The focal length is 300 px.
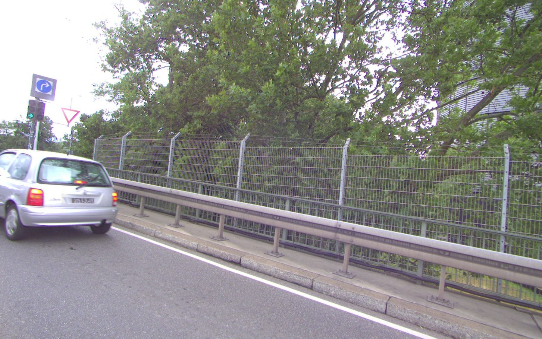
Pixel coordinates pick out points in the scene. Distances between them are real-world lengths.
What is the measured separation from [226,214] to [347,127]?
15.0 ft

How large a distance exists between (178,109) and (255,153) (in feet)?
11.6

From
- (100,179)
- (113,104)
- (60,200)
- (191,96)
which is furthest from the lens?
(113,104)

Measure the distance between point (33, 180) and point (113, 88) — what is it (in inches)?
616

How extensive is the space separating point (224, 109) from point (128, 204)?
4.63 m

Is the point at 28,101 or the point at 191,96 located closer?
the point at 191,96

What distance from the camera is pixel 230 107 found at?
938cm

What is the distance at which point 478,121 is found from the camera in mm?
7395

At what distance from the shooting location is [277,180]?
7991 mm

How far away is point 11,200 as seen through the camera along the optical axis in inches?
185

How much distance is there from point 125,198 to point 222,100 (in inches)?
162

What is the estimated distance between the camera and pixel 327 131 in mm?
7997

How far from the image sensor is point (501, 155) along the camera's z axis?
5510 mm

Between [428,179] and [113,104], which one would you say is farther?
[113,104]

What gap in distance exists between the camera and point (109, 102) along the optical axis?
19771 millimetres

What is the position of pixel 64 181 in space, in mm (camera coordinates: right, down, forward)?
(-3455, 199, 5028)

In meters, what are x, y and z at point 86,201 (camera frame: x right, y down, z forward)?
(-2.97, 0.49, 4.80)

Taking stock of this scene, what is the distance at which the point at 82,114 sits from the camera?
17.1m

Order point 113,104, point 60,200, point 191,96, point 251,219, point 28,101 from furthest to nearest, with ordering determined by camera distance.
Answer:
1. point 113,104
2. point 28,101
3. point 191,96
4. point 251,219
5. point 60,200

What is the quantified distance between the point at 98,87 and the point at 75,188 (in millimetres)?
17885

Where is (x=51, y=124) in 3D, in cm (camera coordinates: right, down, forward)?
(-3239, -640, 4457)

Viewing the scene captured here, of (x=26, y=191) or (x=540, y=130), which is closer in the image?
(x=26, y=191)

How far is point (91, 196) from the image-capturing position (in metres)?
4.84
